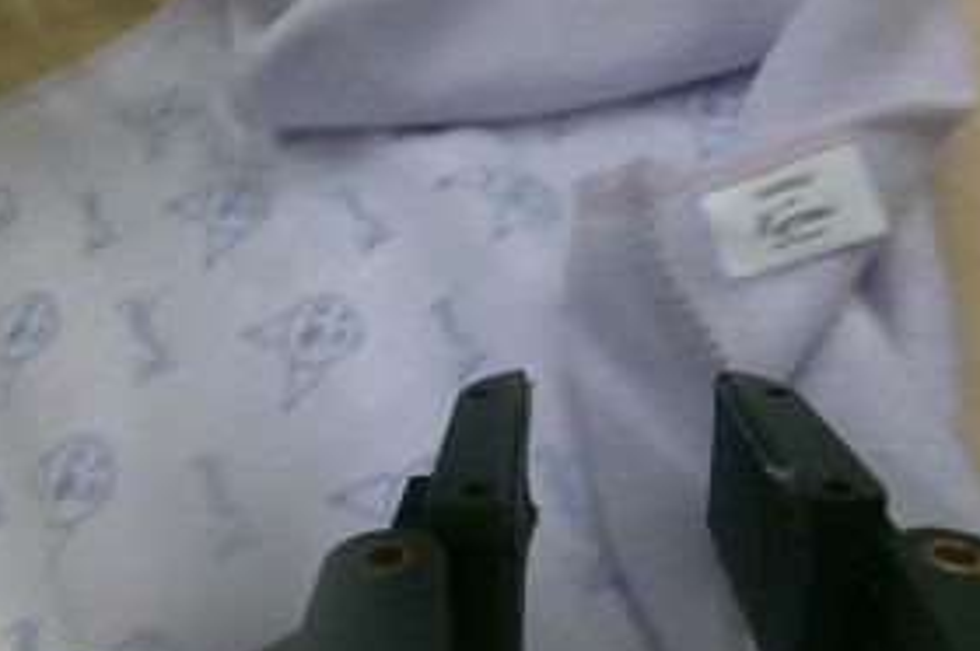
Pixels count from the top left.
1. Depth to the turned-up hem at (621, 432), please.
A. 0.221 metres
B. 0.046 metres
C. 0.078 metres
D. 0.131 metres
D
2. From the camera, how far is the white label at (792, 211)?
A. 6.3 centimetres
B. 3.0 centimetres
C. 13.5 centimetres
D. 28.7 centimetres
C
